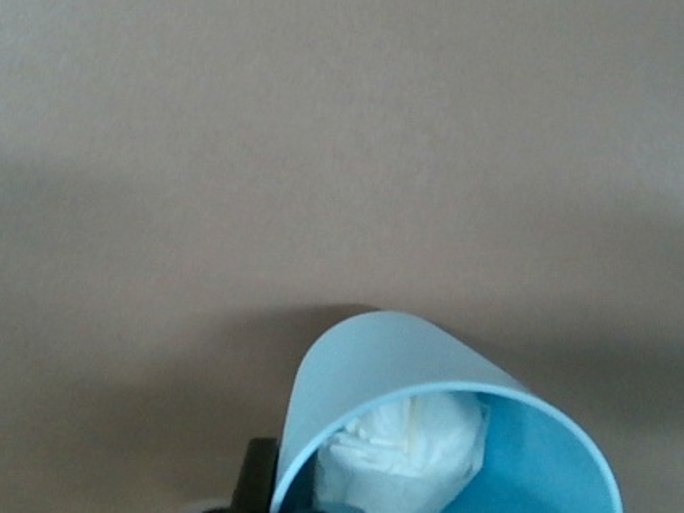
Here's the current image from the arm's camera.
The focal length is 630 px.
Range to the surface at (x=491, y=66)?
Answer: ~20.4 centimeters
Find the cup. Give the pixel, then the depth in cm.
Answer: (x=534, y=491), 16.2 centimeters
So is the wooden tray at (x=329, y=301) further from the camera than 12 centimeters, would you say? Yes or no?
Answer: not in frame
